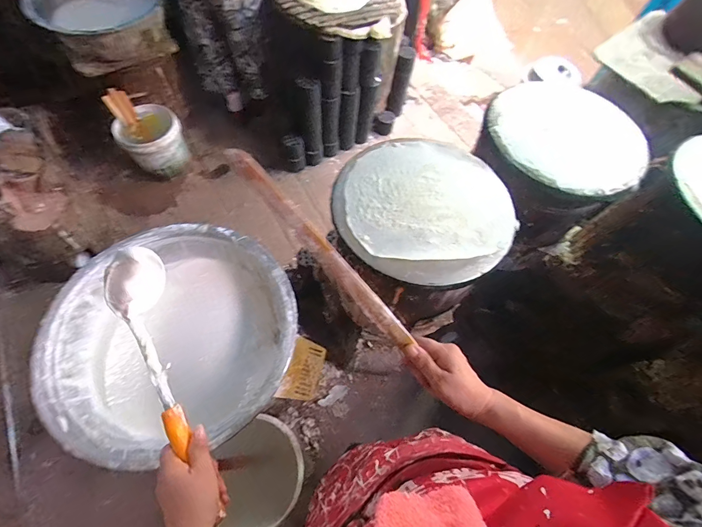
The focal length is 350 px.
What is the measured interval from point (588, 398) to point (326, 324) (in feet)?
3.775

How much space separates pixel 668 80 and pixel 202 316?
1.479 m

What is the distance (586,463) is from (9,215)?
167.7 cm

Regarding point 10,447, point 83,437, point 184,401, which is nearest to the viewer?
point 83,437

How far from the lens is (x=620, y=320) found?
1.221m

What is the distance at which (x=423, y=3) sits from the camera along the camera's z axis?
7.663ft

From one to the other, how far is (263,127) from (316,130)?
1.330 ft

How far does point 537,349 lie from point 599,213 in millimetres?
705

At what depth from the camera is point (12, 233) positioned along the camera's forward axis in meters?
1.250

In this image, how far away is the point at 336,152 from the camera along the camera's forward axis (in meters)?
1.966

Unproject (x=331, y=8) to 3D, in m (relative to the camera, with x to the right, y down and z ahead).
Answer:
(-0.079, -1.061, 1.471)

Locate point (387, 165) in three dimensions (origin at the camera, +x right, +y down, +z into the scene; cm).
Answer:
(8.2, -21.7, 78.6)

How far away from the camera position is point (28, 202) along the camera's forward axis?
1.289m

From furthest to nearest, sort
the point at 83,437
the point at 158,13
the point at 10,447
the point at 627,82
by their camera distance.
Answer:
the point at 158,13
the point at 10,447
the point at 627,82
the point at 83,437

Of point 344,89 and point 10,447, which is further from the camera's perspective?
point 344,89

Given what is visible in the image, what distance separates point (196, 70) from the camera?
184.4cm

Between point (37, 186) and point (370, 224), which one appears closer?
point (370, 224)

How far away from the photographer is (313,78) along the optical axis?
1586 mm

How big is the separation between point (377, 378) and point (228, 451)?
0.612 metres

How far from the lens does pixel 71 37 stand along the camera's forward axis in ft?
4.819

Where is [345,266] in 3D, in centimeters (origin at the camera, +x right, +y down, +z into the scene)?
(-0.6, 0.4, 42.6)

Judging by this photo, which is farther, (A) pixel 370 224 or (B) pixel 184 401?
(B) pixel 184 401

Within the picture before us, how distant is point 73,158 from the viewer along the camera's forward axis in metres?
1.810
